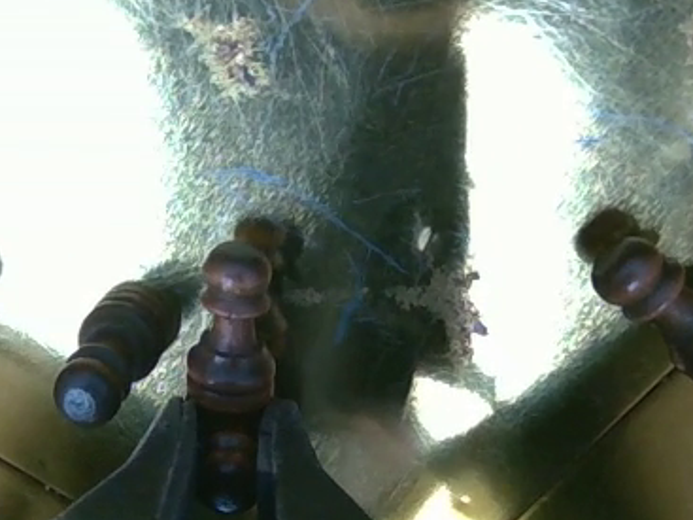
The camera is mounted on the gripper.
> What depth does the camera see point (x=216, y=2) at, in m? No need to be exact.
0.13 metres
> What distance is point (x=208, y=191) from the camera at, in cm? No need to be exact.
14 centimetres
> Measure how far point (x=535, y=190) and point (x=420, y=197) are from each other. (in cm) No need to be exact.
2 centimetres
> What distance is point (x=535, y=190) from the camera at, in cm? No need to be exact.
14 centimetres
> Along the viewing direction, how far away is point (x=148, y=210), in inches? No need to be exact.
5 inches
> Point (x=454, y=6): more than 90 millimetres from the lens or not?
yes
